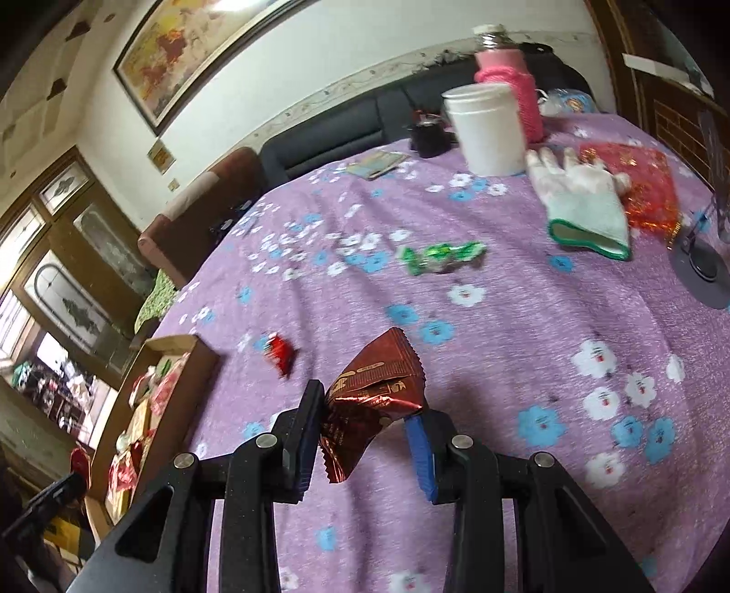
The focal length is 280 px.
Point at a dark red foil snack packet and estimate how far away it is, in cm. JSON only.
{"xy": [379, 388], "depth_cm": 10.3}
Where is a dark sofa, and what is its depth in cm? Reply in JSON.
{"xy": [338, 132], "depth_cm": 121.6}
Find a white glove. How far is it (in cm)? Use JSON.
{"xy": [580, 201], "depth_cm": 16.2}
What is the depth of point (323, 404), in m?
0.107
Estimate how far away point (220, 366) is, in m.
0.277
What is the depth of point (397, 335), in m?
0.133
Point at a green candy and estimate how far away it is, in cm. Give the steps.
Pixel: (440, 258)
Endpoints: (441, 243), (444, 272)
Apparent size = sqrt((444 - 441)**2 + (272 - 243)**2) = 29 px
Physical size ~ 2.3 cm
Distance from the camera = focal length * physical size / apparent size = 280 * 2.3 / 29 = 22.2 cm
